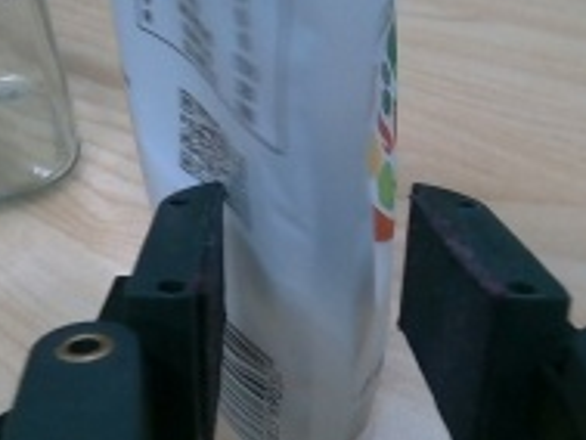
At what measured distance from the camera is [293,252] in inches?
3.64

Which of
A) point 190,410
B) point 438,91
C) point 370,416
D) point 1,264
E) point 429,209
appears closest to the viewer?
point 190,410

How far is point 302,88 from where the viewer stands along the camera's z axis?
3.24 inches

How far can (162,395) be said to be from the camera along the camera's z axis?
0.245 feet

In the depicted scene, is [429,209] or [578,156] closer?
[429,209]

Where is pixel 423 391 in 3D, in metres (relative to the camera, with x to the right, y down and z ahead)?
(0.030, 0.040, 0.160)

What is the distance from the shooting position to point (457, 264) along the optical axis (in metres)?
0.084

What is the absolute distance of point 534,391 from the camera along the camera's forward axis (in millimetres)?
78

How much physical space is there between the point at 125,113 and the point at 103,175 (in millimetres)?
33

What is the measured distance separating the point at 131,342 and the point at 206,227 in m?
0.024

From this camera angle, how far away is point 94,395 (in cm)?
6.2

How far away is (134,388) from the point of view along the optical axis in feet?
0.206

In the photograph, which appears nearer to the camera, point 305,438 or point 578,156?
point 305,438

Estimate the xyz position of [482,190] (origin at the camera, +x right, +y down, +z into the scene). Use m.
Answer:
(0.058, -0.009, 0.210)

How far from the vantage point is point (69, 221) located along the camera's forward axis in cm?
19.9

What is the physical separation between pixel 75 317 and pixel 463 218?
0.383ft

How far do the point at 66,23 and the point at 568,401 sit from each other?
270mm
